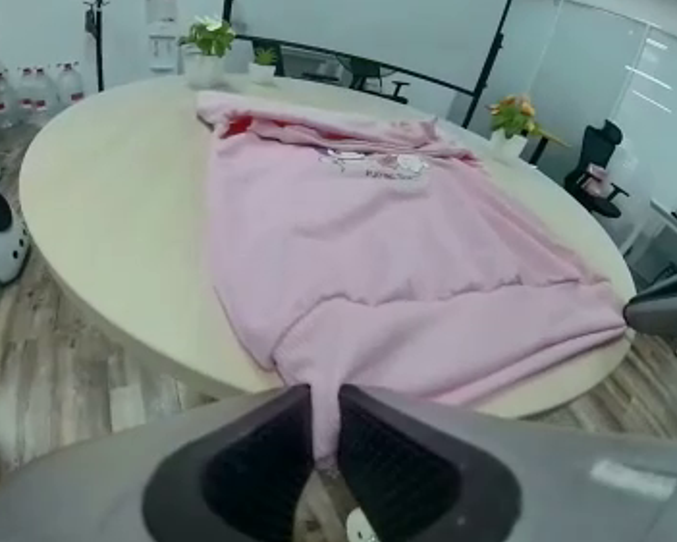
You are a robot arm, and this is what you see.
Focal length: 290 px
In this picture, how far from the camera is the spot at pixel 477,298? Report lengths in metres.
0.190 metres
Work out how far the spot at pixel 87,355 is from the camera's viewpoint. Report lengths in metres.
0.720 metres
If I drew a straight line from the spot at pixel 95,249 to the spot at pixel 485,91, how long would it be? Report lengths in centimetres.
471.8 centimetres
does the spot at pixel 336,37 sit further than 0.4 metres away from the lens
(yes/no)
yes
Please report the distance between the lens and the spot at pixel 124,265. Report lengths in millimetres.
144 millimetres
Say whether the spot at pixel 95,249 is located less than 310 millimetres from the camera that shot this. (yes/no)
yes
